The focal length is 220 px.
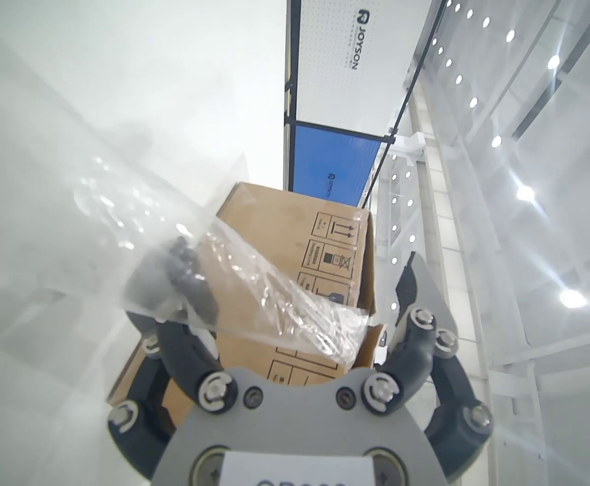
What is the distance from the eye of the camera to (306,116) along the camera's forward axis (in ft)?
7.400

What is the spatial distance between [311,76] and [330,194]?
137.2 cm

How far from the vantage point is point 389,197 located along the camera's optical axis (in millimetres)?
8112

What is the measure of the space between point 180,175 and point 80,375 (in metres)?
0.148

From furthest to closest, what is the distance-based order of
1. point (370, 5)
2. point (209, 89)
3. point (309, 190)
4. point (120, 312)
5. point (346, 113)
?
point (309, 190)
point (346, 113)
point (370, 5)
point (209, 89)
point (120, 312)

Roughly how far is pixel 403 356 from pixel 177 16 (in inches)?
8.61

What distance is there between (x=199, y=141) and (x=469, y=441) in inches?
9.22

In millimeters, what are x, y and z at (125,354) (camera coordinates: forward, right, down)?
(156, -130, 82)

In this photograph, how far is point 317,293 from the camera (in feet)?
0.635

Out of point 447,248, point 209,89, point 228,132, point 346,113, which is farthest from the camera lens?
point 447,248

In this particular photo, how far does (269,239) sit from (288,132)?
254.4 cm

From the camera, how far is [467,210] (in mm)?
6418

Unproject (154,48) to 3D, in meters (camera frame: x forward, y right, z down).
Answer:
(0.120, -0.086, -0.115)

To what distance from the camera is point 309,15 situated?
161.6 centimetres

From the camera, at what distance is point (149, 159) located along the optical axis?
139 mm

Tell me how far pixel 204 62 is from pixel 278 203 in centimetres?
13.8

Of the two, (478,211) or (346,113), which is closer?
(346,113)

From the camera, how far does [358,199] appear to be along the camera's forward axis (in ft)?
9.626

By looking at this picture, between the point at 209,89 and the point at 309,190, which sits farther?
the point at 309,190

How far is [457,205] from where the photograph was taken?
6.510m

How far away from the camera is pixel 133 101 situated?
118 mm

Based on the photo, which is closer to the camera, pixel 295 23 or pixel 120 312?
pixel 120 312

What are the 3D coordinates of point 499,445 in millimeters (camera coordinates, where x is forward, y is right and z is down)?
(4130, 4293, 4387)
